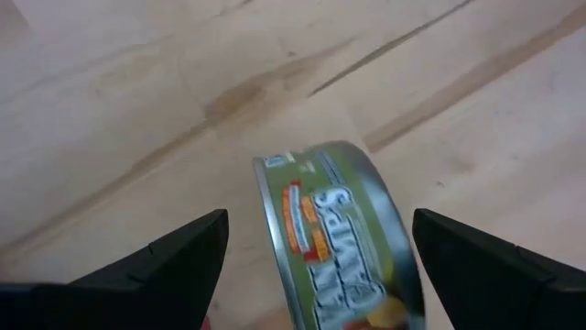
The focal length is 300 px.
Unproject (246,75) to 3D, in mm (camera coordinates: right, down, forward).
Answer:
(-25, -46, 149)

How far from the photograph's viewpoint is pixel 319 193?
0.084 metres

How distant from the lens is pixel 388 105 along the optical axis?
15.9 centimetres

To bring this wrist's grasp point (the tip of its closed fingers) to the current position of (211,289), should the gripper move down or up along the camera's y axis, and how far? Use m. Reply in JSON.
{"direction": "down", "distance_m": 0.018}

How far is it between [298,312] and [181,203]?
0.317 ft

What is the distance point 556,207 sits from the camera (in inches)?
6.97

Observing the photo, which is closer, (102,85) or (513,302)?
(513,302)

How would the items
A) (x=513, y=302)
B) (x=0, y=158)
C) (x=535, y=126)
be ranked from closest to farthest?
1. (x=513, y=302)
2. (x=0, y=158)
3. (x=535, y=126)

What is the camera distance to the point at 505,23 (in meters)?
0.163

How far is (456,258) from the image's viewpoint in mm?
83

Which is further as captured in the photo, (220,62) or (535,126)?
(535,126)

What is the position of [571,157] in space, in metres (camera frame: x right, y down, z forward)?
(0.165, -0.006, 0.175)

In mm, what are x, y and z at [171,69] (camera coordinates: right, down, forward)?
(-61, -48, 145)

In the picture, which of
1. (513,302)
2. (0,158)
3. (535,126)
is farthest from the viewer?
(535,126)

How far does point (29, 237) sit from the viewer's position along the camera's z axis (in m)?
0.144

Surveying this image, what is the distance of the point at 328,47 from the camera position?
0.501 ft

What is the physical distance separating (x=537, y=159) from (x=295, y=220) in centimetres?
17.1

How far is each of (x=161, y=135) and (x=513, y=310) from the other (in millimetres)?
149

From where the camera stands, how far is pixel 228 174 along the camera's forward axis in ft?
0.500

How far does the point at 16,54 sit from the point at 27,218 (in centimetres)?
7.7

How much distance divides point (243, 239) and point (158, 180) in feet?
0.172

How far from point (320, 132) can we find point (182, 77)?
0.244 ft

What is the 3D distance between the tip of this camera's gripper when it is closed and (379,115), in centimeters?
7.7

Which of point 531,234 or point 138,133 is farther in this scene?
point 531,234

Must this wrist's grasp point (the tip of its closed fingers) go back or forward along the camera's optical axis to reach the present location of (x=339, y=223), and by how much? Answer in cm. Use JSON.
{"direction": "back", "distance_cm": 2.9}

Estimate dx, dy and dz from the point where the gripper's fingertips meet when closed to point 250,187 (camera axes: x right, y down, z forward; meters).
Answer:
(-0.034, -0.009, 0.045)

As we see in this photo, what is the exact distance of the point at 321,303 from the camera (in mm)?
77
